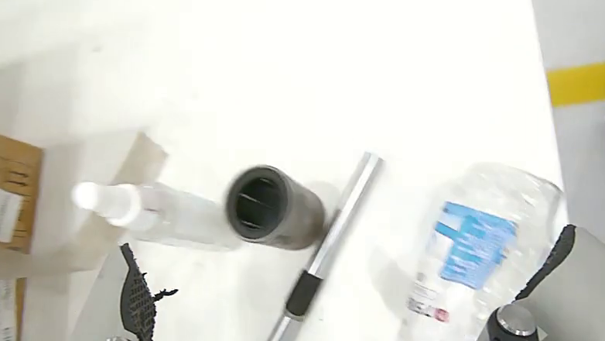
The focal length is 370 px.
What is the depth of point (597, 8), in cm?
86.6
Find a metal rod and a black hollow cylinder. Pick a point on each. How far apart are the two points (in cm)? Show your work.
Metal rod: at (308, 284), depth ≈ 27.9 cm
Black hollow cylinder: at (253, 201), depth ≈ 25.8 cm
Difference in the image plane ≈ 7.0 cm
Depth difference = 27.9 − 25.8 = 2.1 cm
Total distance = √(difference in the image plane² + depth difference²) = √(7.0² + 2.1²) = 7.3 cm
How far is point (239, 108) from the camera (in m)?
0.342
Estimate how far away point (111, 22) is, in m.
0.412
